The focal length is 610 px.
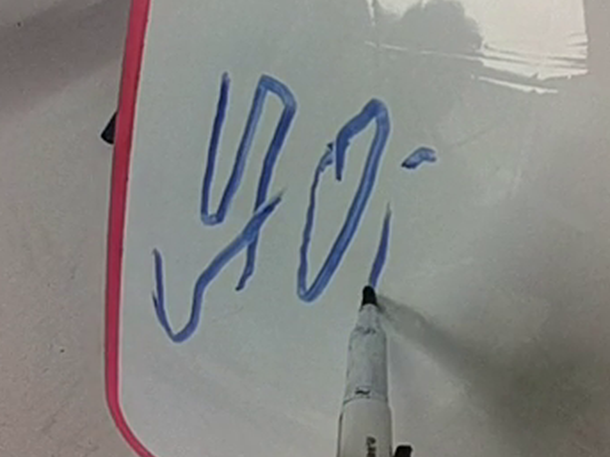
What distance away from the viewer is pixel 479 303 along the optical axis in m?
0.13

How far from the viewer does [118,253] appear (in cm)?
18.5

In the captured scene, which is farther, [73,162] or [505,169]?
[73,162]

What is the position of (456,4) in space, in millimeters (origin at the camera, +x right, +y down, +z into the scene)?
(29, -43, 110)

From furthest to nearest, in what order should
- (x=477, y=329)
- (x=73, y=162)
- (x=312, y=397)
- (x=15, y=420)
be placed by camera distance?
(x=73, y=162) → (x=15, y=420) → (x=312, y=397) → (x=477, y=329)

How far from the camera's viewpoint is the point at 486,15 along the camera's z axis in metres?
0.11

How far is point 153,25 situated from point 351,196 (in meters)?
0.07

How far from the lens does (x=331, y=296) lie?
14.9 cm

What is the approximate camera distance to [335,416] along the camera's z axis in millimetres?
163

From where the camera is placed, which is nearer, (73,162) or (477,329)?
(477,329)

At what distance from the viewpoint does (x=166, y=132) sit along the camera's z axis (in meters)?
0.16

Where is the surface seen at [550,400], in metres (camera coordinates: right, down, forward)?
(0.055, 0.040, 0.129)

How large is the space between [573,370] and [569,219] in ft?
0.12

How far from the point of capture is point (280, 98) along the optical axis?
0.451 ft

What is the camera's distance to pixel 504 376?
13.2 cm

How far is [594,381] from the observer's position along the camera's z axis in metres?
0.12

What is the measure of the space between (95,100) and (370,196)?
11.15 inches

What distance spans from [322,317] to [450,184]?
5.0 centimetres

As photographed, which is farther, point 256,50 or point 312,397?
point 312,397

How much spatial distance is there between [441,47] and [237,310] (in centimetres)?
9.0

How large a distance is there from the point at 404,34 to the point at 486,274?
53 millimetres

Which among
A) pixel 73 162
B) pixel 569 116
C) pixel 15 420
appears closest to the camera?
pixel 569 116

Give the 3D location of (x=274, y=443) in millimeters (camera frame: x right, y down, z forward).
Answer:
(-10, 66, 179)
